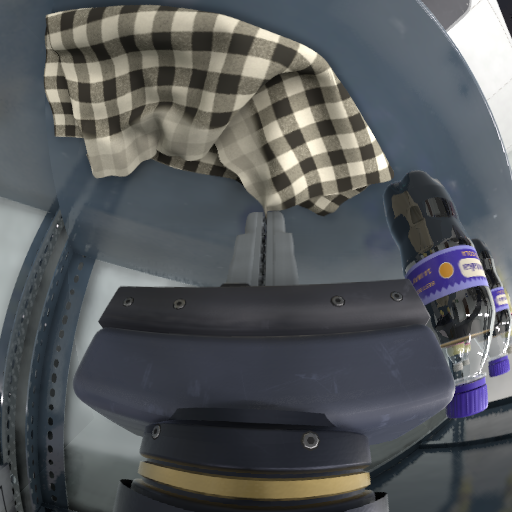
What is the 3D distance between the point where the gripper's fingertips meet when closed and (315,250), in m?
0.104

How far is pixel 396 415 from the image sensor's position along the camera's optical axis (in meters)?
0.040

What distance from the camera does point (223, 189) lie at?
0.176 metres

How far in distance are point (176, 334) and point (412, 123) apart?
0.561 ft

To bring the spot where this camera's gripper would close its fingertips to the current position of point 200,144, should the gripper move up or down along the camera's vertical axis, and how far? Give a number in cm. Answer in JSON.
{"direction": "up", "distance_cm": 3.8}

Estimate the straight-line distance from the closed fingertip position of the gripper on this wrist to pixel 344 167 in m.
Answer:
0.065

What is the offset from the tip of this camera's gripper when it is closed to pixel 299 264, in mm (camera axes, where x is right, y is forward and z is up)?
(44, 113, -31)

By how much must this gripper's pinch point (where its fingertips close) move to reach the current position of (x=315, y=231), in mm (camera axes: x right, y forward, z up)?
(49, 57, 2)

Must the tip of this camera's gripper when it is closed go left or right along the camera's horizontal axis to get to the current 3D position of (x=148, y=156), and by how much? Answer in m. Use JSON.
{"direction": "left", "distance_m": 0.077}

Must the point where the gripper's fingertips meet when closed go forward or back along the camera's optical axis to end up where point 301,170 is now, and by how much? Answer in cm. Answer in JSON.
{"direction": "back", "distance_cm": 3.1}

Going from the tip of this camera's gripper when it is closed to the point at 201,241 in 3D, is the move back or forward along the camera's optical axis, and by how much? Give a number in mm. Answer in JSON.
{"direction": "forward", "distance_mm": 76}

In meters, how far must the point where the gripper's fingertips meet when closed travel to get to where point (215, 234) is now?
0.080

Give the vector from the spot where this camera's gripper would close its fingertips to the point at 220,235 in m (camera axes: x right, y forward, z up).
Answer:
(-0.041, 0.067, -0.002)

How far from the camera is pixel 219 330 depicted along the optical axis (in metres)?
0.065

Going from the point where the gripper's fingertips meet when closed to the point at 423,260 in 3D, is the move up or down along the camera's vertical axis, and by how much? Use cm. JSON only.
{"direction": "down", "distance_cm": 2.4}

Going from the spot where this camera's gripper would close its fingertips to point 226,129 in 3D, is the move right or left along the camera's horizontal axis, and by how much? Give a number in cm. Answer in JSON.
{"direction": "left", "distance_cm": 2.4}

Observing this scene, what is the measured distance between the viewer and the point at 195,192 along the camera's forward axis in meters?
0.179

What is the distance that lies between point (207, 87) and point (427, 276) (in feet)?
0.502

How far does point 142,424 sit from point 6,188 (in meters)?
0.397

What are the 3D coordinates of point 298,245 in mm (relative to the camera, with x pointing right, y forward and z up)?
(43, 241, 11)
